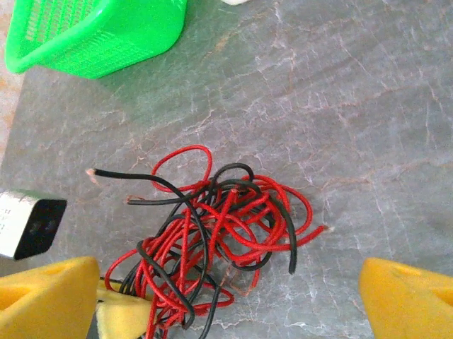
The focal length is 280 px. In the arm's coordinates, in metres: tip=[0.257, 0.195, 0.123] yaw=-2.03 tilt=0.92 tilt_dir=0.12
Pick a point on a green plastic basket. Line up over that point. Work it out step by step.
Green plastic basket: at (59, 37)
Spot straight below the gripper: (328, 259)
Offset right in the image ~ -0.196 m
Offset up in the image ~ 0.195 m
Image right, in the arm's axes = (cos(yaw), sin(yaw)) = (cos(-2.03), sin(-2.03)) = (-0.443, -0.896)
Image up, in the arm's axes = (-sin(yaw), cos(yaw)) = (0.896, -0.443)
Move = offset right * image right + offset up * image up = -0.196 * (-0.443, -0.896) + 0.195 * (0.896, -0.443) = (0.262, 0.089) m
Target = tip + move = (0.257, 0.195) + (0.262, 0.089) = (0.519, 0.284) m
Distance to move = sqrt(0.262**2 + 0.089**2) = 0.277 m
Lined up already (within 0.02 m)? 0.277 >= 0.02, so no
